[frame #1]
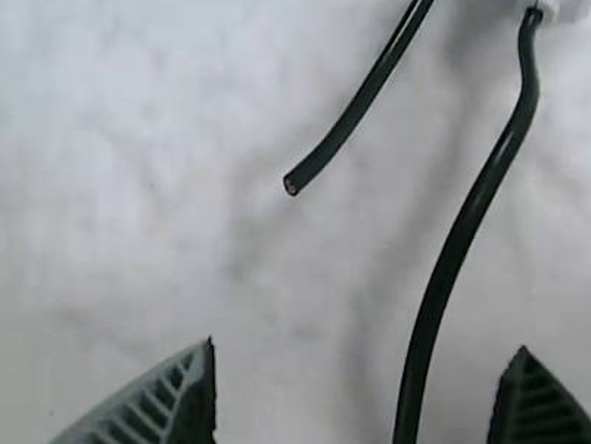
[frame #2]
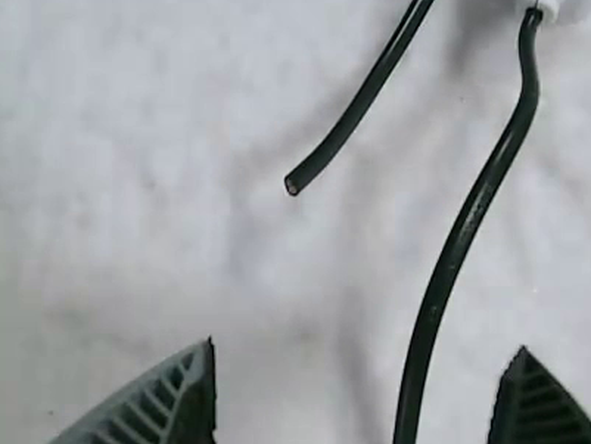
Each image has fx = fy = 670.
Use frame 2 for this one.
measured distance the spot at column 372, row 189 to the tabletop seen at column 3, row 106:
9.6 cm.
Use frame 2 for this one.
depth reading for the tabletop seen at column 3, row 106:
16.7 cm.
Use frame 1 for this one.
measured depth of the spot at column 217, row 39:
16.5 cm.
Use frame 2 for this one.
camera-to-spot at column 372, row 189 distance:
15.7 cm.
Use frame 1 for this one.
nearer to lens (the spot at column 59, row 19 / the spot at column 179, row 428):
The spot at column 179, row 428.
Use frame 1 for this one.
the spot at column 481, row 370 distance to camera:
15.1 cm.
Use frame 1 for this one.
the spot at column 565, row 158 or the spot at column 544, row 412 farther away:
The spot at column 565, row 158.
